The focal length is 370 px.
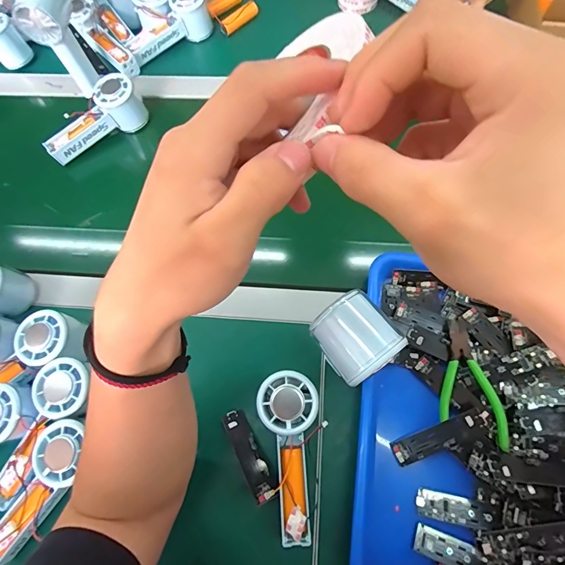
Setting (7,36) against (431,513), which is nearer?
(431,513)

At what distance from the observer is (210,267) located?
0.503 feet

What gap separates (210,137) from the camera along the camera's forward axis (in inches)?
5.70

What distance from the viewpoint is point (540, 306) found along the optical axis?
135mm

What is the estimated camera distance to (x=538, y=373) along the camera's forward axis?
1.165ft

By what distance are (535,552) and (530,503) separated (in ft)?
0.122

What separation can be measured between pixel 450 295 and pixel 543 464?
0.181 metres

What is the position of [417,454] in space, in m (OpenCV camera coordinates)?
(0.134, 0.169, 0.361)

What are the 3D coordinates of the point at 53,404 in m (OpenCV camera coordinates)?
(-0.223, 0.119, 0.356)

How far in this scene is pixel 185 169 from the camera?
14.7cm

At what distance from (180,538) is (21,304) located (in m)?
0.322

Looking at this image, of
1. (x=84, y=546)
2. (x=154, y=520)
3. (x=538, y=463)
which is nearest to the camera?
(x=84, y=546)

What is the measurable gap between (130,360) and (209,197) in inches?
4.21

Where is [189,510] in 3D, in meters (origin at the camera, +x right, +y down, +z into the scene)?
(-0.093, 0.228, 0.366)

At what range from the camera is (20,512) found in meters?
0.349

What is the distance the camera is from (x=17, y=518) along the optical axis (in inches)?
13.71

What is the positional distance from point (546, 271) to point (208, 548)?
38.3 centimetres

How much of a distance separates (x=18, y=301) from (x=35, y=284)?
0.041 metres

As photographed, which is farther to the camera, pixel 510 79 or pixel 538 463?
pixel 538 463

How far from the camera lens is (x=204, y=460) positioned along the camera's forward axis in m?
0.384

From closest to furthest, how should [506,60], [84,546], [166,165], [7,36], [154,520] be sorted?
[506,60], [166,165], [84,546], [154,520], [7,36]

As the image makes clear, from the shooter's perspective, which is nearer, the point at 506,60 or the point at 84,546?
the point at 506,60

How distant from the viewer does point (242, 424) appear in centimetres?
38.7
